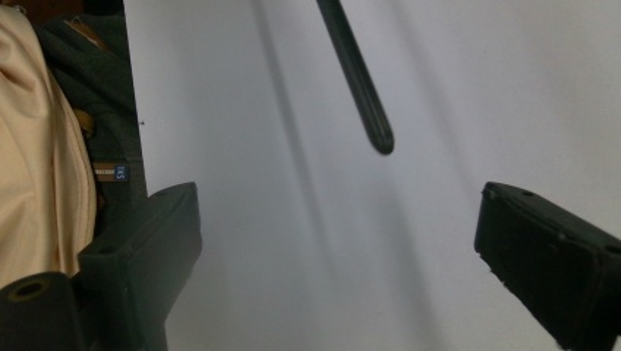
Input: which one closer to camera, point (25, 43) or point (270, 242)? Tell me briefly.
Output: Should be point (270, 242).
Input: Point (242, 208) and point (71, 38): distance? Answer in a sentence.
Output: My estimate is 23.1 centimeters.
Input: Point (100, 211) vs point (592, 70): is the first one nearer the camera? (Y/N)
Output: N
Input: Point (71, 38) is how far from the camera? Tell me briefly.
Output: Approximately 26.1 centimeters.
Input: distance from camera to point (242, 208)? Tell me briefly.
Output: About 16.2 centimeters.
Input: How far is point (63, 130) from me, looking through this camera? Answer in a sentence.
Output: The depth is 21.5 centimeters.
Input: Length of the straight line joining point (25, 43) and point (592, 70)? Tell me briefly.
Output: Just about 35.4 centimeters.
